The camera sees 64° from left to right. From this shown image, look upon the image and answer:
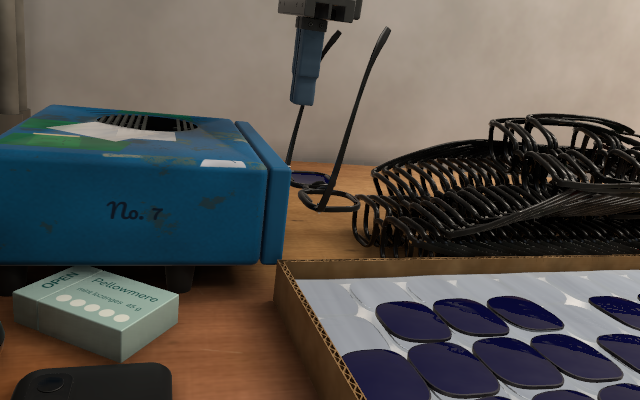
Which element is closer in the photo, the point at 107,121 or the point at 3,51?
the point at 107,121

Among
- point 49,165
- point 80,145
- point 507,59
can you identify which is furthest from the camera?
point 507,59

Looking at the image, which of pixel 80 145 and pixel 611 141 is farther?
pixel 611 141

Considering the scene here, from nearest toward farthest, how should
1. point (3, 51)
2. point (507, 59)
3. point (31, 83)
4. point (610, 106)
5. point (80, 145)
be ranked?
point (80, 145)
point (3, 51)
point (31, 83)
point (507, 59)
point (610, 106)

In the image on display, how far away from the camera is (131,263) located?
0.364 metres

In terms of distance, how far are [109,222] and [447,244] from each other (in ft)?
0.896

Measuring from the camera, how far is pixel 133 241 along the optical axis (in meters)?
0.359

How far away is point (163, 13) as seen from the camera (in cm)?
78.8

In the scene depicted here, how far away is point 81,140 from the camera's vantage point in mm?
375

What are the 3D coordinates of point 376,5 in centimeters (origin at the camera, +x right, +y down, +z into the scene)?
(9.6, -33.2, 86.8)

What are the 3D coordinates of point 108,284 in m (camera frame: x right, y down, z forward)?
(-0.142, 0.057, 0.342)

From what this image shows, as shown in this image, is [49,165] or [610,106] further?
[610,106]

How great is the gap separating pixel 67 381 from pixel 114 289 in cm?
8.3

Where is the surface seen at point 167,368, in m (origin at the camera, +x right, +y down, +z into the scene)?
(-0.085, 0.094, 0.284)

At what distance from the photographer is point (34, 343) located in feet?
1.006

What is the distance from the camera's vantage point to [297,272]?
1.281ft

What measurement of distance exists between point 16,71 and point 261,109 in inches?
14.75

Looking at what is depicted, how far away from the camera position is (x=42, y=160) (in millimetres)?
328

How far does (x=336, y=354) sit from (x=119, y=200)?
0.598ft

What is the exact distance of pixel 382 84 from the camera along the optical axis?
0.913 metres

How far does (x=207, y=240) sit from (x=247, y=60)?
1.759ft

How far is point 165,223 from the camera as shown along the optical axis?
361mm

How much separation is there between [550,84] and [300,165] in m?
0.531
